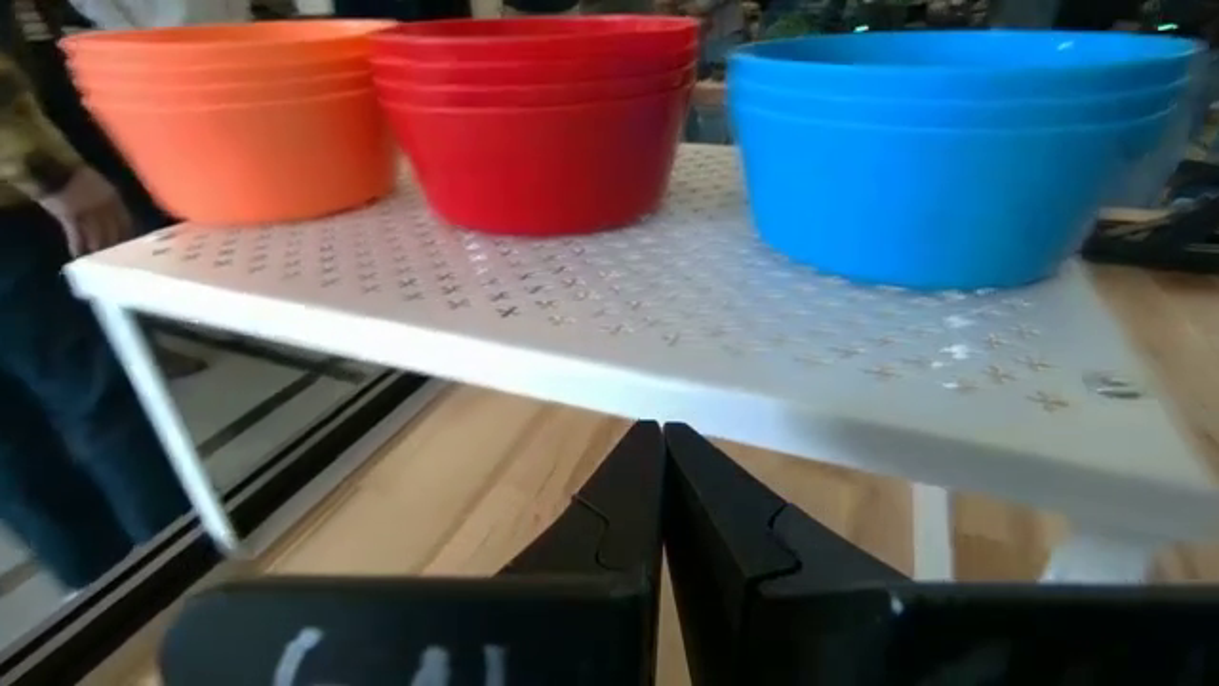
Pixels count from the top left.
For the orange plastic bowl at (290, 161) and the red bowl at (526, 170), which is farther from the camera?
Answer:
I'd go with the orange plastic bowl.
Do you know how wide the red bowl at (526, 170) is, in cm?
Answer:
It measures about 4.4 centimetres.
What is the length of the red bowl at (526, 170) at its widest or tallest, whichever is longer, in cm?
Answer:
It's 9.3 centimetres long.
